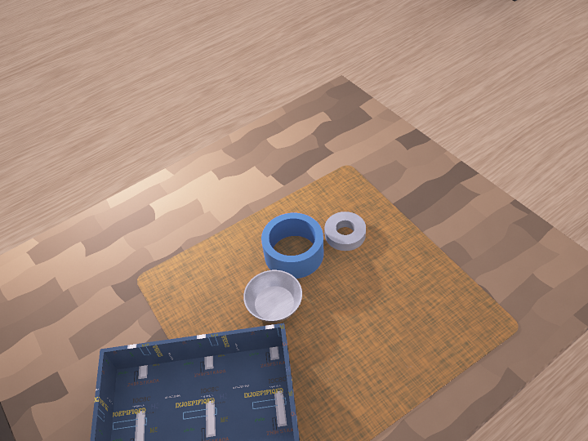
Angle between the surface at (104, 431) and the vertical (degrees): 0
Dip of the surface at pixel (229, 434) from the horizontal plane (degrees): 0
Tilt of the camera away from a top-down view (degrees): 39
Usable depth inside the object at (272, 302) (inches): 1.0
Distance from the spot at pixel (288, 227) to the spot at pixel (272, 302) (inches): 5.5
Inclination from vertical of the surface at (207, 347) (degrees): 0
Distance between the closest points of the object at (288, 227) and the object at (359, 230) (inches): 0.4
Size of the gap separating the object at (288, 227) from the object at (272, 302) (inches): 0.3
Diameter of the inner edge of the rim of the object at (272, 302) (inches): 3.4
